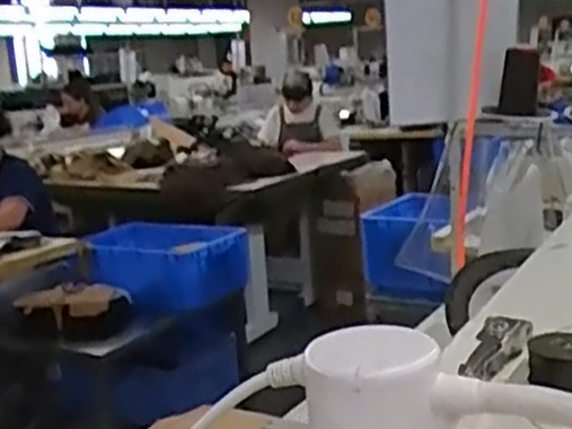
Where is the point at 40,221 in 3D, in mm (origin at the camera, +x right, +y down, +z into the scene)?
(-718, 21, 2380)

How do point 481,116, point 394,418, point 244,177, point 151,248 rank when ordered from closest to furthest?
point 394,418 → point 481,116 → point 151,248 → point 244,177

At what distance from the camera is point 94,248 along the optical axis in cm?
227.9

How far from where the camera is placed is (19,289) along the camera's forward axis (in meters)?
2.281

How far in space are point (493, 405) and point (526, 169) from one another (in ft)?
3.499

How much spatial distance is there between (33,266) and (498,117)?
139.4 centimetres

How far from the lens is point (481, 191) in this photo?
1.253 m

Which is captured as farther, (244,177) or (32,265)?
(244,177)

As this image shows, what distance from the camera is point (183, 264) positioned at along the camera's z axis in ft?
7.506

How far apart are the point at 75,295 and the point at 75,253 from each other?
0.544 ft

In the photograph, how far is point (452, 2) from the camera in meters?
1.183

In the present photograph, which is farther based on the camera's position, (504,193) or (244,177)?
(244,177)

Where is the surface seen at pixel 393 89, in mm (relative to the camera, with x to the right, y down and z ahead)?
(167, -194, 1250)

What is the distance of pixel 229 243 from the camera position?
228.3 cm

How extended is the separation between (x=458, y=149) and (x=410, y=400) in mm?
1033

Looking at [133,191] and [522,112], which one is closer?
[522,112]

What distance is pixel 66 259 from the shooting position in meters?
2.255

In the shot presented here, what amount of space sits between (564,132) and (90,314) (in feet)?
4.628

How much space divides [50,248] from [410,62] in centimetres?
127.6

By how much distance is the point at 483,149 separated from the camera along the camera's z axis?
123.5cm

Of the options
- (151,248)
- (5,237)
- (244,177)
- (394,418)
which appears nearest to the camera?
(394,418)

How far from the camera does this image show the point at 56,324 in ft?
6.957

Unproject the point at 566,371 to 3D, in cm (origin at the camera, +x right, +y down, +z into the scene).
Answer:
(9.3, 5.2, 26.4)
